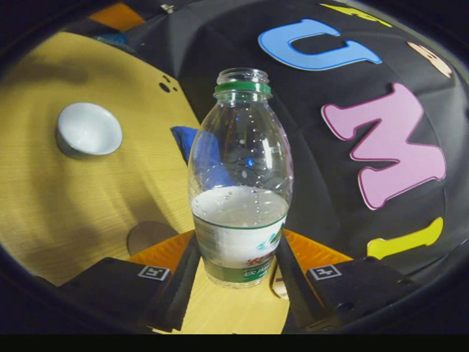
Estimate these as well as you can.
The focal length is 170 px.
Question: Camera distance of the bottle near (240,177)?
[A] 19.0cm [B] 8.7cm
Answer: B

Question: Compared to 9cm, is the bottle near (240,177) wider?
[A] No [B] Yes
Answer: A

